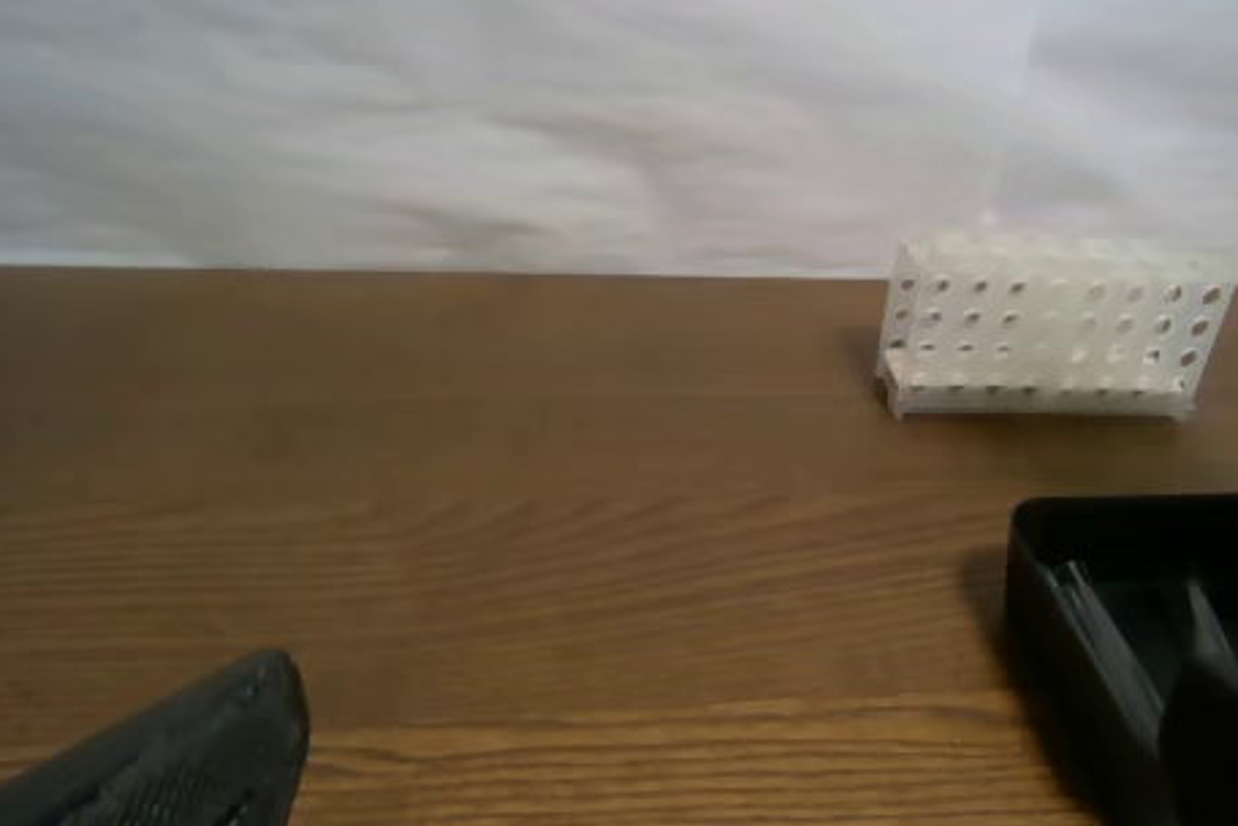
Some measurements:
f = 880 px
Input: gripper aperture needed for the white rack?
Output: Approx. 3.8 inches
Input: Report the longest visible dimension of the white rack.
Output: Approx. 7.5 inches
